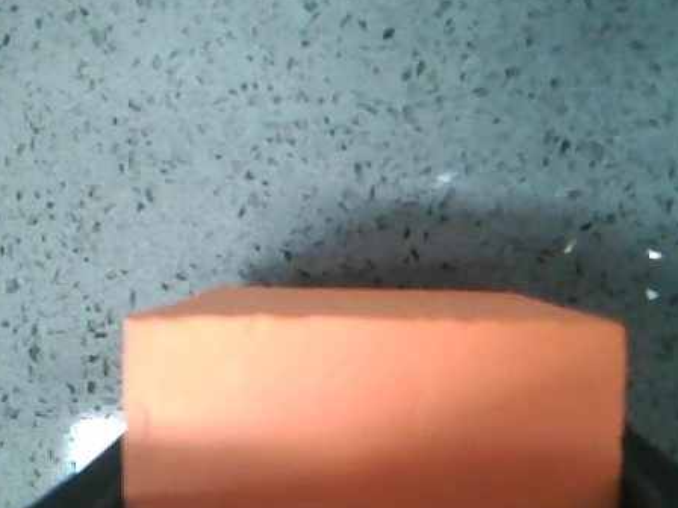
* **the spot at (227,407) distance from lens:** 8.6 centimeters
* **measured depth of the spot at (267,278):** 15.4 centimeters
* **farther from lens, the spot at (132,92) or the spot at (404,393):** the spot at (132,92)
